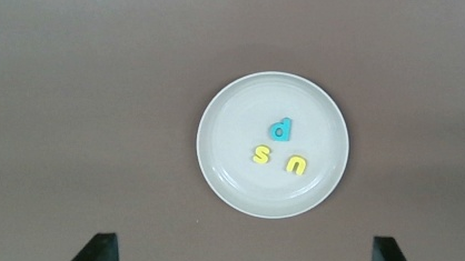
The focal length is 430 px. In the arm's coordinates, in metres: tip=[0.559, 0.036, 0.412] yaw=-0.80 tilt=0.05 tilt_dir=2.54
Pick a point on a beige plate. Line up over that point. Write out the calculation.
Beige plate: pixel (236, 112)
Spot straight below the gripper: (282, 95)
Gap right in the image ≈ -0.062 m
Gap up in the image ≈ -0.022 m
Image right, in the arm's axes = (cos(yaw), sin(yaw)) = (cos(-0.80), sin(-0.80)) = (0.697, -0.717)
Image up, in the arm's axes = (-sin(yaw), cos(yaw)) = (0.717, 0.697)
Move = gap right × image right + gap up × image up = -0.062 × (0.697, -0.717) + (-0.022) × (0.717, 0.697) = (-0.059, 0.029) m
Target = tip + move = (0.559, 0.036) + (-0.059, 0.029) = (0.500, 0.065) m
Length of the move = √((-0.059)² + 0.029²) = 0.066 m
Lined up before the move (within 0.02 m)? 0.066 ≥ 0.02, so no
